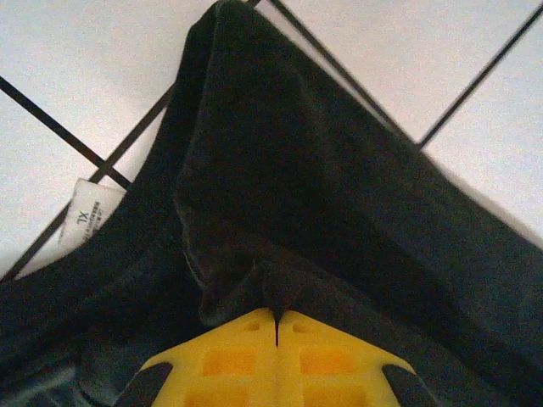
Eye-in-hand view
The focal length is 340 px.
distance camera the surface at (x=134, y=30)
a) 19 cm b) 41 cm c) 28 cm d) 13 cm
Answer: d
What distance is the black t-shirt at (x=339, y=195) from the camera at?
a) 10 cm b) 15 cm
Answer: b
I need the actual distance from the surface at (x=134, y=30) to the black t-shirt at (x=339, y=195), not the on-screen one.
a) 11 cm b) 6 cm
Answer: a
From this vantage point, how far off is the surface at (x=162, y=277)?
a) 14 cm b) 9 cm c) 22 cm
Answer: a
